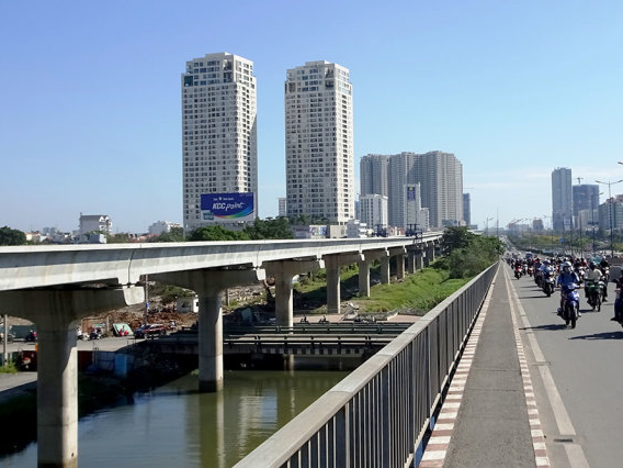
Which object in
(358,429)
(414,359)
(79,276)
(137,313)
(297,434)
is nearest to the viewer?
(297,434)

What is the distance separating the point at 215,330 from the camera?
124 feet

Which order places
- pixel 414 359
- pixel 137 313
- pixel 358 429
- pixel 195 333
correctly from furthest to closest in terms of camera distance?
pixel 137 313 → pixel 195 333 → pixel 414 359 → pixel 358 429

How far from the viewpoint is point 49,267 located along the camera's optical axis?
21.0 meters

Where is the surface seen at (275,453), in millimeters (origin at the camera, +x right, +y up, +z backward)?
(-159, -976, -3077)

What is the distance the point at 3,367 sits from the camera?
128 ft

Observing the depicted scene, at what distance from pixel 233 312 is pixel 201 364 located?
2652 centimetres

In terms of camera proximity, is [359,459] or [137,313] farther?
[137,313]

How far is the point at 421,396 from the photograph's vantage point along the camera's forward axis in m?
8.30

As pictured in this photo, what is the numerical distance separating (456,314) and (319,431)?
10.9 metres

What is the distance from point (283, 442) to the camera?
325 cm

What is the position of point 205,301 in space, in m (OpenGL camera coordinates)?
(-5.88, -3.75, -38.32)

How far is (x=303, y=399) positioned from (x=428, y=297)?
135 ft

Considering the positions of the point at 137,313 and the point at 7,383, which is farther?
the point at 137,313

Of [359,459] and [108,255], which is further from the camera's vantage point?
[108,255]

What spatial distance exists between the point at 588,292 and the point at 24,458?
23.5 m

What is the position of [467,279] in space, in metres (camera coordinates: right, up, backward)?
(18.01, -5.25, -79.72)

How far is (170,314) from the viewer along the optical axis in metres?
69.6

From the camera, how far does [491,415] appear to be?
9.47 m

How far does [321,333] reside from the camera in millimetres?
46039

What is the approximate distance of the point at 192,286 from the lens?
1532 inches

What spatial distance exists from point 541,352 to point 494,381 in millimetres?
5688

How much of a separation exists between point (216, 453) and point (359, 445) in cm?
2163
